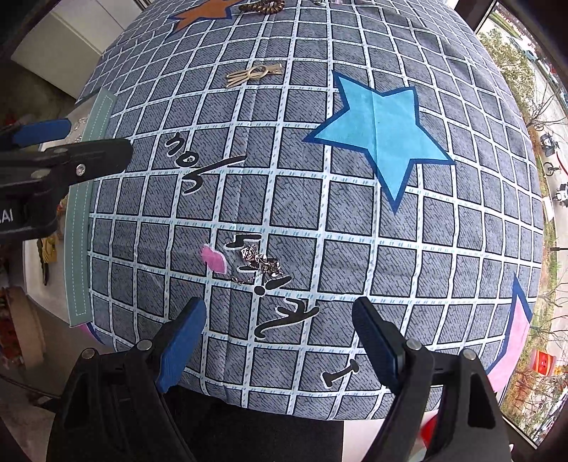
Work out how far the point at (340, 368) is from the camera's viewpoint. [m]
0.185m
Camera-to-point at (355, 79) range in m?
0.189m
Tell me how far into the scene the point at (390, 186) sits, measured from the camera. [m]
0.185m
